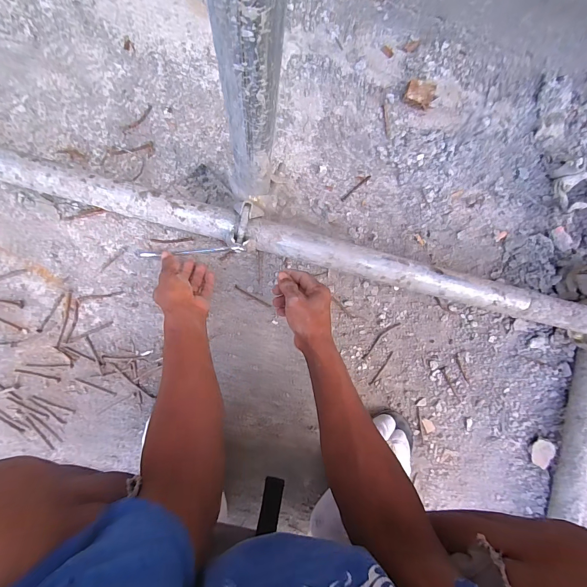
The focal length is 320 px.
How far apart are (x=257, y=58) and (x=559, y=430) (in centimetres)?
81.2

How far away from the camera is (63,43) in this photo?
0.562 m

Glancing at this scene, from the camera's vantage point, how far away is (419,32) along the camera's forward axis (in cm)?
60.0

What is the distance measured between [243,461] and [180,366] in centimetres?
30.5

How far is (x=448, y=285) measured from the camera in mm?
517

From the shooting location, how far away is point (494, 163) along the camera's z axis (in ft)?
2.081

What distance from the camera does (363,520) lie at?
12.81 inches

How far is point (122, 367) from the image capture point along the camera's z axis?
56.3cm

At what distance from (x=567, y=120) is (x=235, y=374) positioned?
2.678 feet

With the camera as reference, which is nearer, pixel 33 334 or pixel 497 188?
pixel 33 334

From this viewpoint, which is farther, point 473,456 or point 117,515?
point 473,456

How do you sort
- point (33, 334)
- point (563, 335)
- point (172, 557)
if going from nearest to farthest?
point (172, 557) → point (33, 334) → point (563, 335)

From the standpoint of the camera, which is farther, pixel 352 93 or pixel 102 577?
pixel 352 93

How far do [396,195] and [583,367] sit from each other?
47.9cm

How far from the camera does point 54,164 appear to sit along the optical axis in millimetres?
461

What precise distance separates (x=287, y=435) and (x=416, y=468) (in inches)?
10.19

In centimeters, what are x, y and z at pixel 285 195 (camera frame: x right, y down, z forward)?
(-1.5, -18.1, 60.0)

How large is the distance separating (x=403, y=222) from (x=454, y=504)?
21.77 inches

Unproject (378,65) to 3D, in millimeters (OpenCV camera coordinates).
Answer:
(160, -431, 610)

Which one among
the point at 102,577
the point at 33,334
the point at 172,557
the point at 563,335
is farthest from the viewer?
the point at 563,335

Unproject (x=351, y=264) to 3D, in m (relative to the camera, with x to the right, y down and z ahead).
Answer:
(0.090, -0.045, 0.503)

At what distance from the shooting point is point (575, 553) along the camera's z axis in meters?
0.259

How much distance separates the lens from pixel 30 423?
0.548 meters
